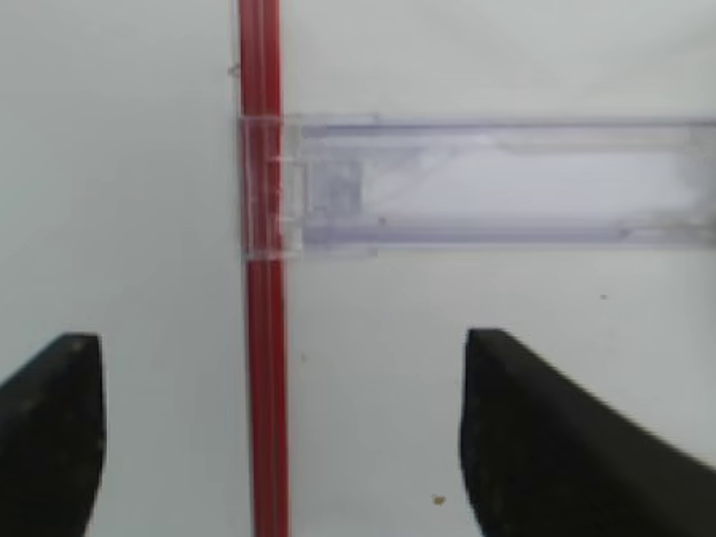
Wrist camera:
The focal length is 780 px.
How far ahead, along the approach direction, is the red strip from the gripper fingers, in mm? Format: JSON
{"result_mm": 93}
